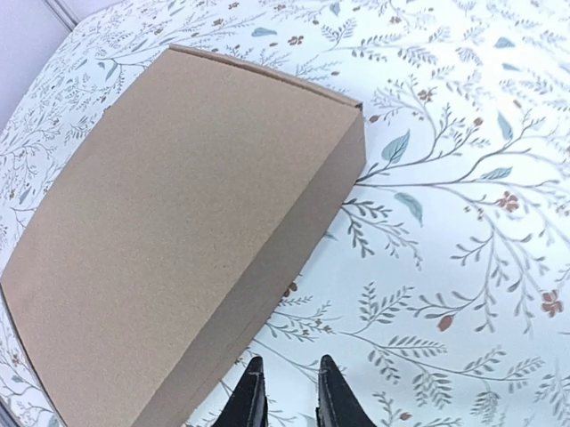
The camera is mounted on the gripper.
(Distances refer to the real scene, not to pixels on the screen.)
Operator: Measure the spot at pixel [526, 223] to the spot at pixel [225, 401], straight line.
Robot: 23.2 cm
Operator: Measure the spot at pixel [230, 44] to the spot at pixel [93, 57], straight line.
Robot: 29.3 cm
Operator: Measure the spot at pixel [320, 260] to the spot at pixel [201, 161], straight line.
Robot: 9.3 cm
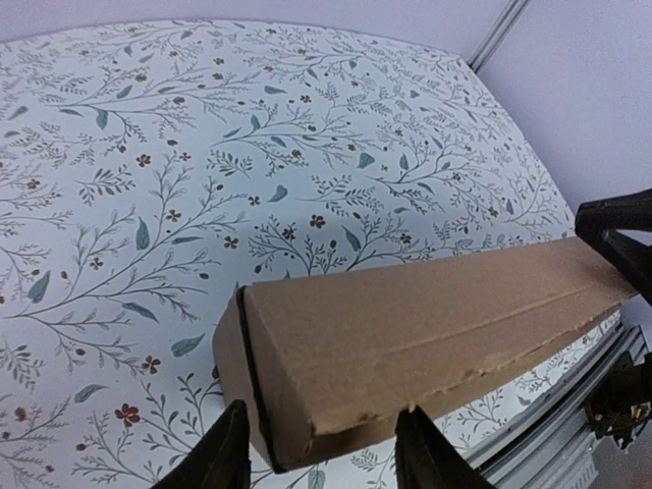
Operator: Measure the spot at pixel [39, 101] to the spot at pixel [328, 98], straight line.
Robot: 40.3 cm
Operator: Measure the spot at pixel [462, 166] to the spot at pixel [277, 206], straight line.
Robot: 30.6 cm
Operator: Measure the spot at pixel [560, 418] to the spot at pixel [177, 85], straight line.
Robot: 65.9 cm
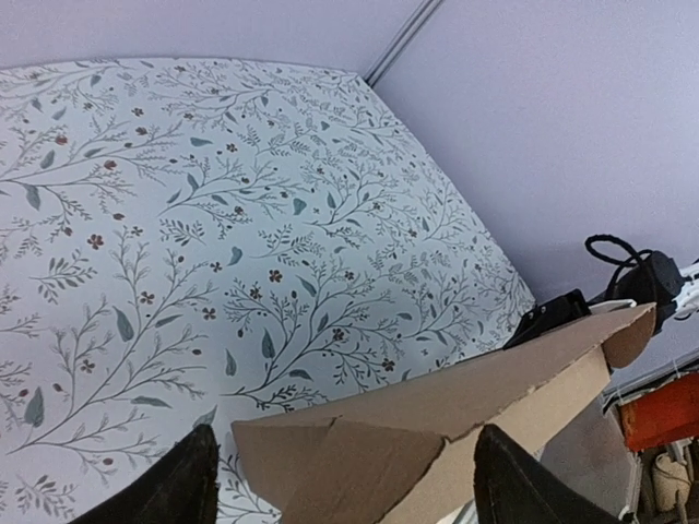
Operator: Measure the spot at pixel [73, 46] to the spot at pixel [258, 16], straight line.
Robot: 32.2 cm
Operator: Measure the spot at pixel [659, 151] to the spot at pixel [355, 322], straight line.
Robot: 67.7 cm
Operator: Measure the spot at pixel [335, 21] to the spot at pixel [546, 419], straight line.
Robot: 78.2 cm
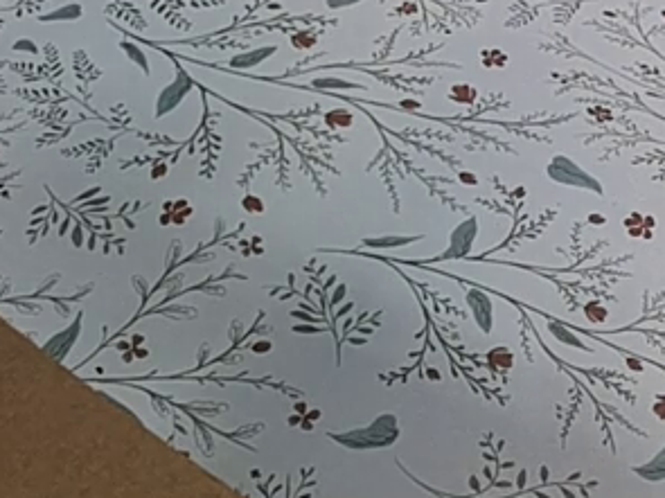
Operator: Measure the spot at pixel [395, 28] to the spot at pixel [52, 239], straight line.
Robot: 24.5 cm
Operator: Measure the spot at pixel [14, 143] to the spot at pixel [138, 122], straight line.
Robot: 7.5 cm
Operator: Measure the spot at pixel [463, 107] to the spot at pixel [409, 406], straight line.
Robot: 18.4 cm
